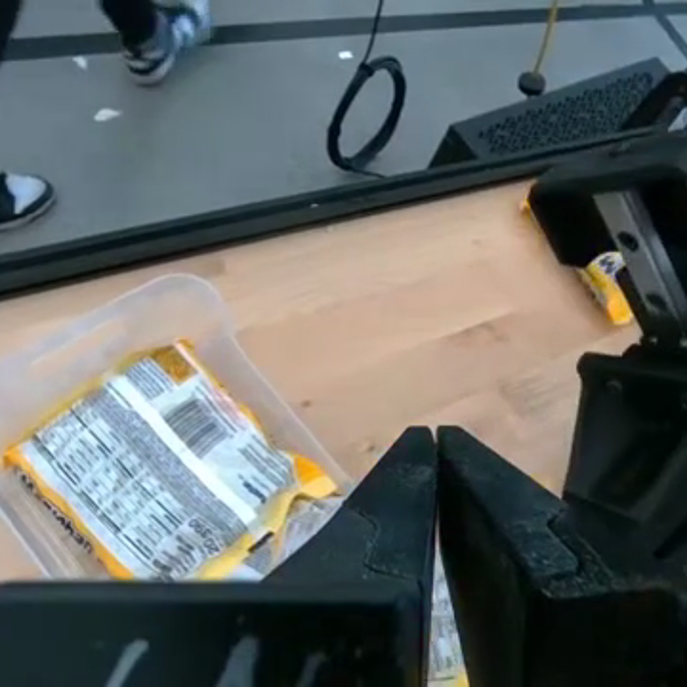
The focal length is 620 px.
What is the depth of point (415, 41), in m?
1.936
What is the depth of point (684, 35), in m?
2.505
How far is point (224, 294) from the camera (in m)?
0.414
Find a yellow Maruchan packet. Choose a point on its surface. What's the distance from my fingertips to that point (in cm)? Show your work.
Where the fingertips would meet: pixel (439, 458), depth ≈ 11.0 cm
Yellow Maruchan packet: pixel (163, 479), depth ≈ 32.3 cm
Ahead = object depth - fingertip depth = 32.3 - 11.0 = 21.3 cm
Right of the fingertips ≈ -12.5 cm
Down from the fingertips ≈ 4.9 cm
Distance = √(ahead² + right² + down²) = √(21.3² + (-12.5)² + 4.9²) = 25.2 cm
